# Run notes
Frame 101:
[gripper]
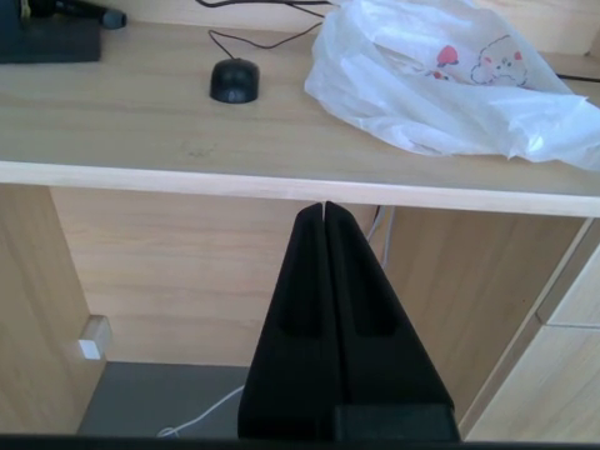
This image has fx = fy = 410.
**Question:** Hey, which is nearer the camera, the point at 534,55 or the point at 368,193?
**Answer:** The point at 368,193

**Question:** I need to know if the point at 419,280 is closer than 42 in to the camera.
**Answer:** Yep

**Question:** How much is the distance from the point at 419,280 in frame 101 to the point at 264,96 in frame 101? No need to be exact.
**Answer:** 18 in

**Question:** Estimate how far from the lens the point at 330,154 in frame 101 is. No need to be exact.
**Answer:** 13 in

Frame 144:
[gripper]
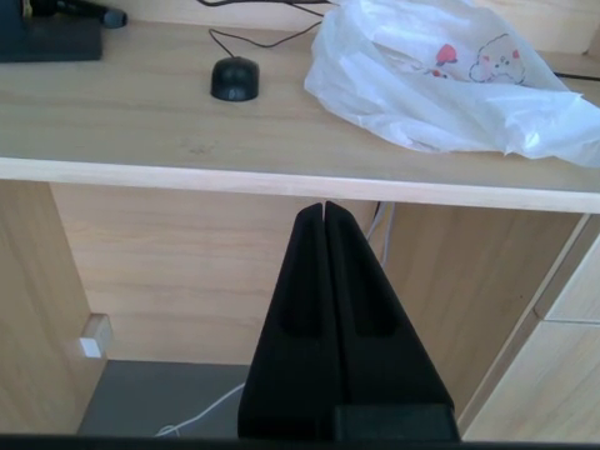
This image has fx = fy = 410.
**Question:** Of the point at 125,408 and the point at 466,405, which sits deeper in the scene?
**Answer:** The point at 125,408

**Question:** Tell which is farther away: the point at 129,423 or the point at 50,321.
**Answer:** The point at 129,423

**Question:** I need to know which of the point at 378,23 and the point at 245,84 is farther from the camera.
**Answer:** The point at 378,23

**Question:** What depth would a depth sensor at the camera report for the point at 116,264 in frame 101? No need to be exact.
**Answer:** 38 in

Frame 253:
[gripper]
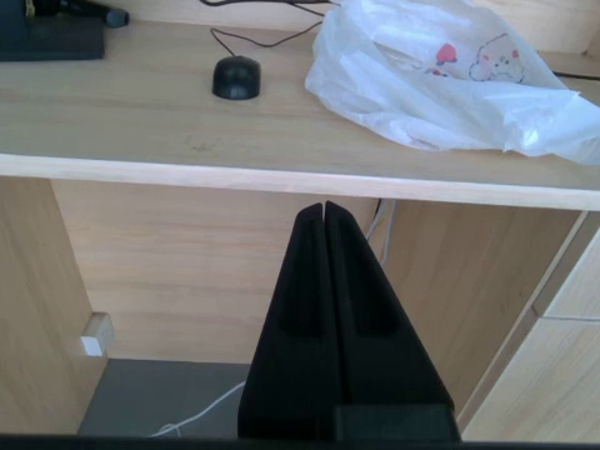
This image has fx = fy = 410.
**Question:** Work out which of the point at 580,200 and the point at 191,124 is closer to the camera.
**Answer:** The point at 580,200

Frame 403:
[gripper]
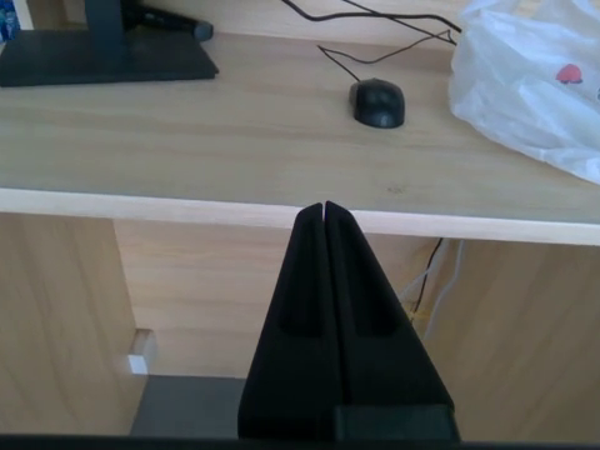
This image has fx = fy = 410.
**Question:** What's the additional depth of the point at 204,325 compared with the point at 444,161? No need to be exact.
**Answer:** 28 in

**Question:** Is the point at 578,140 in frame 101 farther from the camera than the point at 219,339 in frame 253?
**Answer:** Nope

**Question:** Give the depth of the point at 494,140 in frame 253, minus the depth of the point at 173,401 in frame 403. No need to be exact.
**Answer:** -31 in

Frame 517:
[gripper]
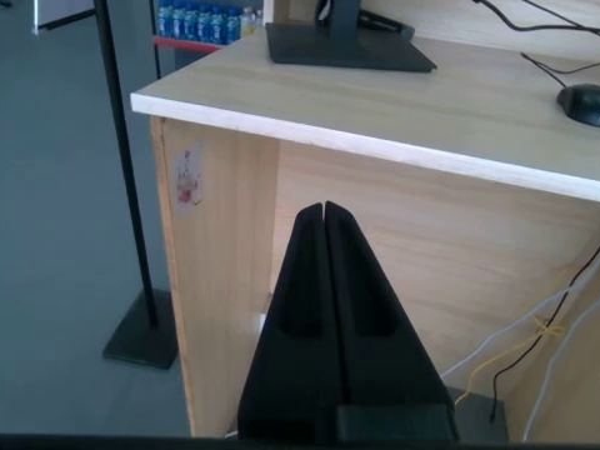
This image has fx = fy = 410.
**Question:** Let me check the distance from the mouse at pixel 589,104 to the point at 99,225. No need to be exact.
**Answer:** 63 in

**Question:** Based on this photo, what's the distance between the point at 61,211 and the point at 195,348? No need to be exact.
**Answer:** 51 in

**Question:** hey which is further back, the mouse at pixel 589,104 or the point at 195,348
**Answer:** The point at 195,348

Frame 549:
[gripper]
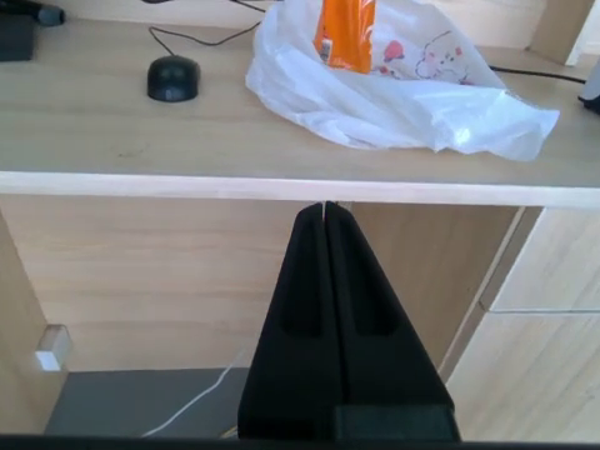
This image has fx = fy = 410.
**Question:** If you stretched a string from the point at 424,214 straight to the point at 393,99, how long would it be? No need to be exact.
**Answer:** 11 in

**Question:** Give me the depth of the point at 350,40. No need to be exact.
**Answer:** 17 in

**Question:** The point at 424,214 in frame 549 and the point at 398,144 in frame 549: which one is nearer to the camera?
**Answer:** The point at 398,144 in frame 549

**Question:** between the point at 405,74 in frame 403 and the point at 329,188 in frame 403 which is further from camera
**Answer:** The point at 405,74 in frame 403

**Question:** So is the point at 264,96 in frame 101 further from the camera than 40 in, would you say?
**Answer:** Nope

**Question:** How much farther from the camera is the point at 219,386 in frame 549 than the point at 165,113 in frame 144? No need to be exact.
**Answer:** 30 in

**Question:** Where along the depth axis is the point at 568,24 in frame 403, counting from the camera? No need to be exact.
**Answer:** 19 in

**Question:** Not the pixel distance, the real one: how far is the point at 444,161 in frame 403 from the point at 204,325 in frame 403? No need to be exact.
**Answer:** 34 in

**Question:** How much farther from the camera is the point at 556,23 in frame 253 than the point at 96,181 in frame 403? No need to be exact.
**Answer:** 17 in

